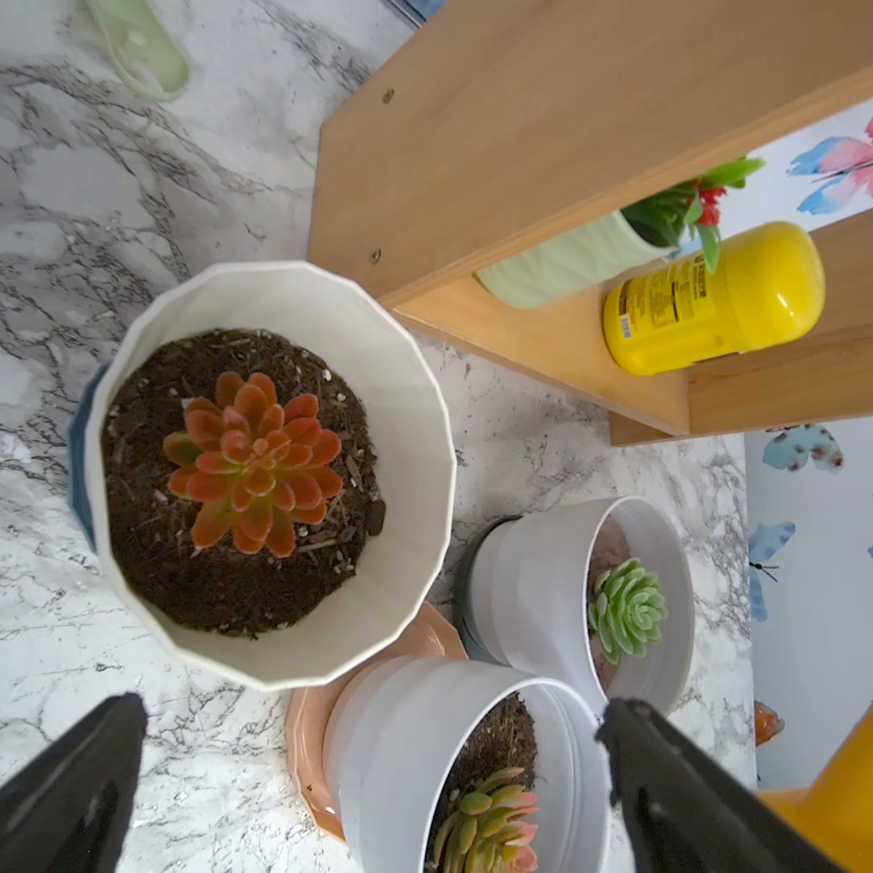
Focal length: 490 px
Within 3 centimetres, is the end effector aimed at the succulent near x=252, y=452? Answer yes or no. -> no
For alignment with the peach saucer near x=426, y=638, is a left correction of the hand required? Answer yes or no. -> no
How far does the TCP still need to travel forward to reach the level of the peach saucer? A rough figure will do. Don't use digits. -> eighteen centimetres
